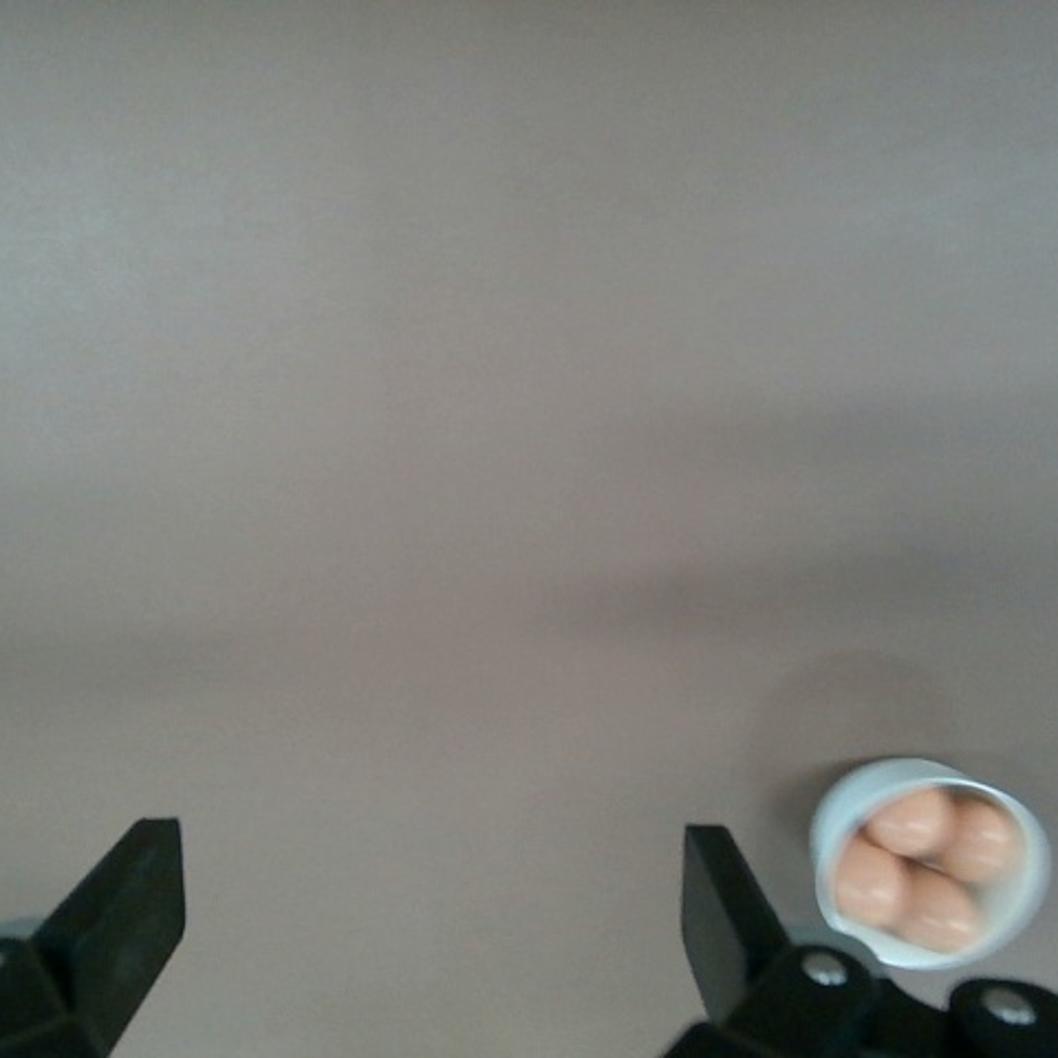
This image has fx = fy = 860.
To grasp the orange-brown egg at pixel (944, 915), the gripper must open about 1.6 inches.
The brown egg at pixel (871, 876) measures 1.7 inches across.
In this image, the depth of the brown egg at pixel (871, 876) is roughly 17.9 inches.
